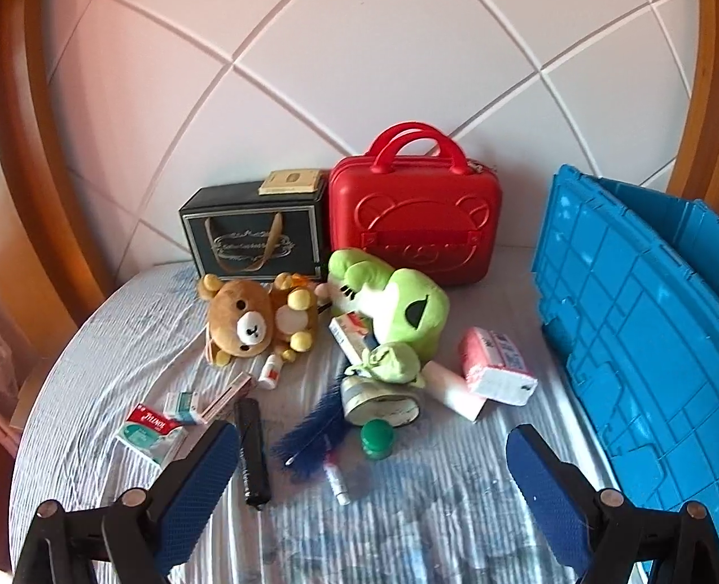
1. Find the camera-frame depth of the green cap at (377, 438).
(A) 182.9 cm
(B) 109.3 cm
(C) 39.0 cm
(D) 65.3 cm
(C) 39.0 cm
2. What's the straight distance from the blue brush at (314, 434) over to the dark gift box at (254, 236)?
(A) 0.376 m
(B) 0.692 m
(A) 0.376 m
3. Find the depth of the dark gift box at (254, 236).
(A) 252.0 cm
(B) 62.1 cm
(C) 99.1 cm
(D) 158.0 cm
(B) 62.1 cm
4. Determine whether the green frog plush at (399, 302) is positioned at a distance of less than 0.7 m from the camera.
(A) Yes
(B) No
(A) Yes
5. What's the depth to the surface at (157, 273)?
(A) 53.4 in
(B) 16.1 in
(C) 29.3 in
(C) 29.3 in
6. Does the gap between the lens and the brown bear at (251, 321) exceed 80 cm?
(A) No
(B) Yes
(A) No
